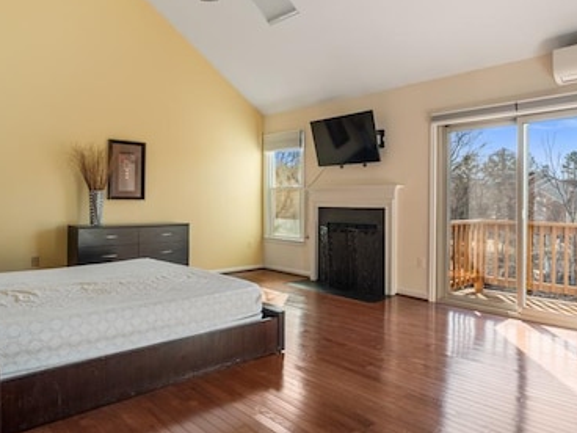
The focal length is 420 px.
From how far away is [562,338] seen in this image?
3.32 metres

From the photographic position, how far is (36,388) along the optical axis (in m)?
2.26

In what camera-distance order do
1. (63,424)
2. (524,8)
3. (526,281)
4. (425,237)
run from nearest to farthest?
(63,424) → (524,8) → (526,281) → (425,237)

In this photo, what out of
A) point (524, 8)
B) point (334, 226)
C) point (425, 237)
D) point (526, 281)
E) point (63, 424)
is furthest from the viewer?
point (334, 226)

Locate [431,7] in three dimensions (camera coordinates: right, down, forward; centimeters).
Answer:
(134, -194, 372)

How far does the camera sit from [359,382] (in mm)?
2640

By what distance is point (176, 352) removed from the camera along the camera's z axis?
8.88 feet

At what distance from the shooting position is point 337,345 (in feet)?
10.9

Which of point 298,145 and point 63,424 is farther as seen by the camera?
point 298,145

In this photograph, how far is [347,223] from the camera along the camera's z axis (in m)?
5.54

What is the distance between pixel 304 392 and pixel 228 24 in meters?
4.47

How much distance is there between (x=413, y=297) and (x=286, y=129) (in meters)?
3.20

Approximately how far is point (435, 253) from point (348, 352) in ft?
6.60

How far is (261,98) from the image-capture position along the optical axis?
649cm

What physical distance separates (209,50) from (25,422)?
5039 mm

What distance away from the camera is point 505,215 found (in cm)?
423

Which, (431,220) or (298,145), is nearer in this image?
(431,220)

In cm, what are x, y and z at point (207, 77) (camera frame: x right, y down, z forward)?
(-114, -204, 627)

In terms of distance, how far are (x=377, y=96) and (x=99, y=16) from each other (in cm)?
352

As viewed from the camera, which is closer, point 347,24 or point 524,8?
point 524,8

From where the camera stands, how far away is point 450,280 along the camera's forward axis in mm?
4819

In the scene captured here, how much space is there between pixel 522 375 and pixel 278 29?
429cm

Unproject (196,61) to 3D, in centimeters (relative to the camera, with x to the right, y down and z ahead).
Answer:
(-127, -223, 615)
